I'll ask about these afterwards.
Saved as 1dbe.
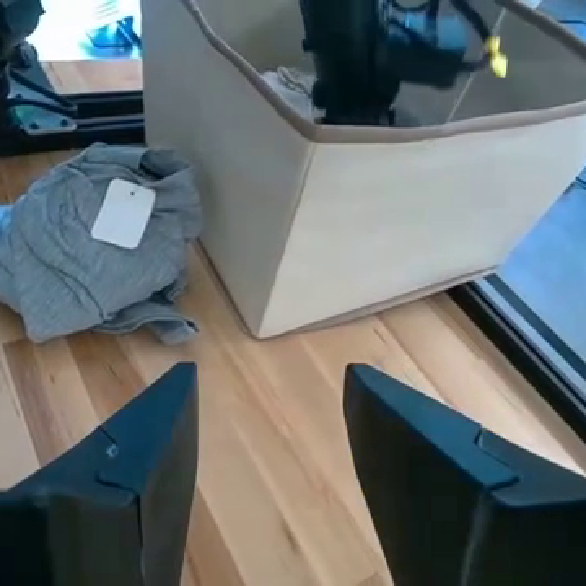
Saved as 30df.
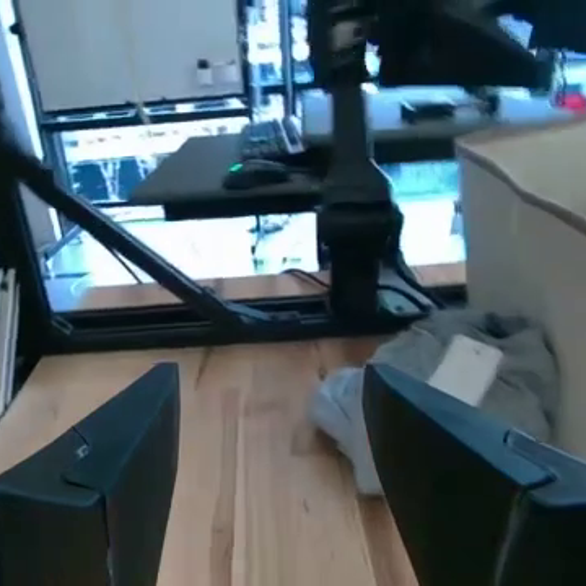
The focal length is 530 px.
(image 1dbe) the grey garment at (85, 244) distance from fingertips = 11 inches
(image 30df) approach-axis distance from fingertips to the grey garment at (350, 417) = 10 inches
